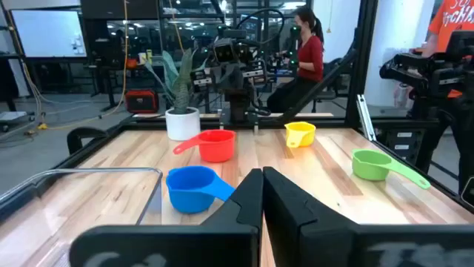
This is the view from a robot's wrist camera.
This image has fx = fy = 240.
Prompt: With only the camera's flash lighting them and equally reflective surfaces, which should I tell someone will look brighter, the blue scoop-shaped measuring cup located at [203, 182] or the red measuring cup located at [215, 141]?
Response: The blue scoop-shaped measuring cup.

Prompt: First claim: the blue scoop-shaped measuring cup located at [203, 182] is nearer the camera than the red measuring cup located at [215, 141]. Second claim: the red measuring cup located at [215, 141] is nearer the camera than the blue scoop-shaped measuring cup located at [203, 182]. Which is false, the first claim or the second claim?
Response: The second claim.

